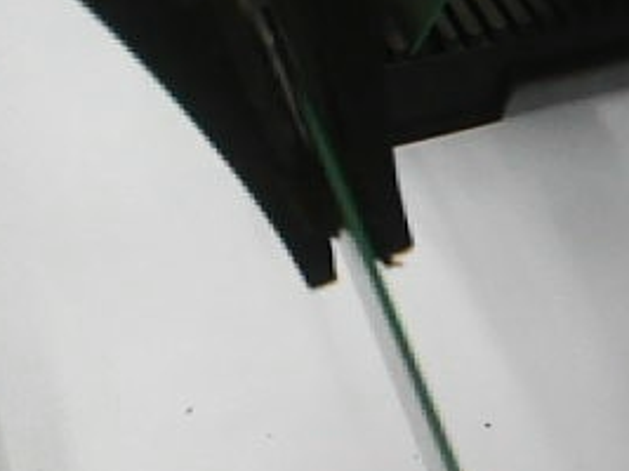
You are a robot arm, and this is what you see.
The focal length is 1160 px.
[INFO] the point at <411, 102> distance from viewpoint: 41.1 cm.
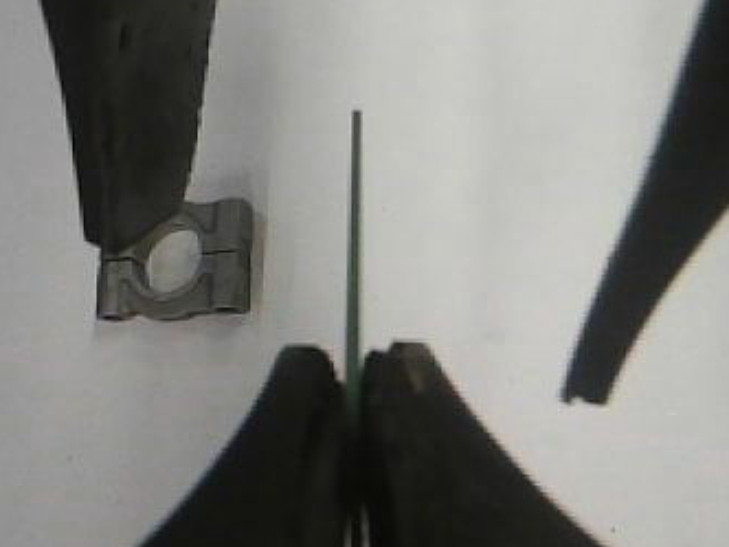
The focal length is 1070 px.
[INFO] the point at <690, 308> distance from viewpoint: 32.4 cm.
